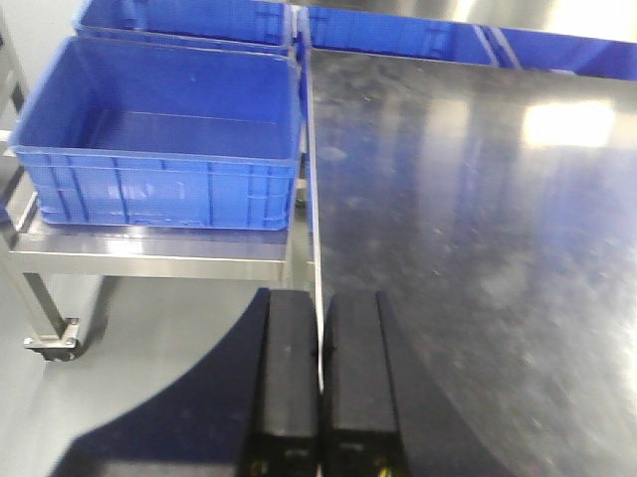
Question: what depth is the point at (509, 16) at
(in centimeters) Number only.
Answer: 53.3

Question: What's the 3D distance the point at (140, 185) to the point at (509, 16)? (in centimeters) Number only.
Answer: 56.5

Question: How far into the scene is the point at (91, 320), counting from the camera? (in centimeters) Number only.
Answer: 113.8

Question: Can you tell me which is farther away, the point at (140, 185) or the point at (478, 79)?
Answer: point at (140, 185)

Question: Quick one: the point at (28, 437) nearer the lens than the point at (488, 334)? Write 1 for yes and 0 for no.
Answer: 0

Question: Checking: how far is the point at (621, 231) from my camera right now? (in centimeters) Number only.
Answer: 40.3

